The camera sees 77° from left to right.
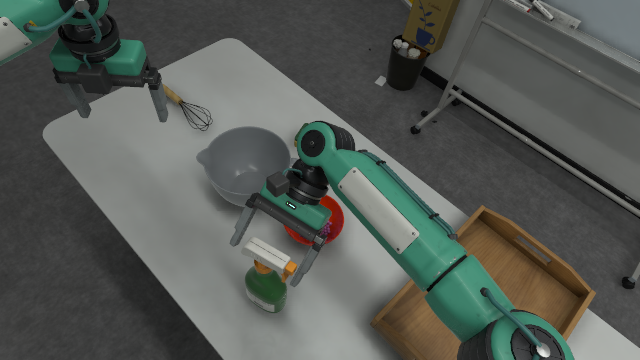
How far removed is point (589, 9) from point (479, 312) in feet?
4.587

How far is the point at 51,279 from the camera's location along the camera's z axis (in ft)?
5.033

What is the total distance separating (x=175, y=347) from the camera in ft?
4.712

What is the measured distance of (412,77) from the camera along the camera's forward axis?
2.217 m

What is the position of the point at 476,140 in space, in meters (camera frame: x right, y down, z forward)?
(0.823, -0.208, 2.135)

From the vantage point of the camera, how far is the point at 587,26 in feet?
4.658

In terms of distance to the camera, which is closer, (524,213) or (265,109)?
(265,109)

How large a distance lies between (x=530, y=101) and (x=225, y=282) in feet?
5.944

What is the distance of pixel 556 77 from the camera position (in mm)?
1853

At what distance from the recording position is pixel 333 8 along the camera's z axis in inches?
106.80

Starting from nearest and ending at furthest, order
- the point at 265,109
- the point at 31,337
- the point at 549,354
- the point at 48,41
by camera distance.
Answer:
the point at 549,354
the point at 265,109
the point at 31,337
the point at 48,41

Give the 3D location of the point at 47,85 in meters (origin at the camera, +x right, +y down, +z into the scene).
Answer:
(-1.407, -0.488, 2.095)

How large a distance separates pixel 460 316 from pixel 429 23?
1864mm

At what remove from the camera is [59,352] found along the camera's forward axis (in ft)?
4.578

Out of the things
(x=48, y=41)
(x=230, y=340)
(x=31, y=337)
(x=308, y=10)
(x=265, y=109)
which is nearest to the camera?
(x=230, y=340)

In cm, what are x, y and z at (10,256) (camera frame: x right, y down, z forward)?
(-119.8, 29.6, 157.1)

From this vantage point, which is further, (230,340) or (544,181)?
(544,181)

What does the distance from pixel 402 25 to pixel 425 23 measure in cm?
66.6

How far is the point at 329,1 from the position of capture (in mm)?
2756

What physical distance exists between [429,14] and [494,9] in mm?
297

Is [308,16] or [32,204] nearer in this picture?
[32,204]

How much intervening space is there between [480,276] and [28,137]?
212.7 cm

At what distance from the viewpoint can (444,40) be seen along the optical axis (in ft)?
6.960
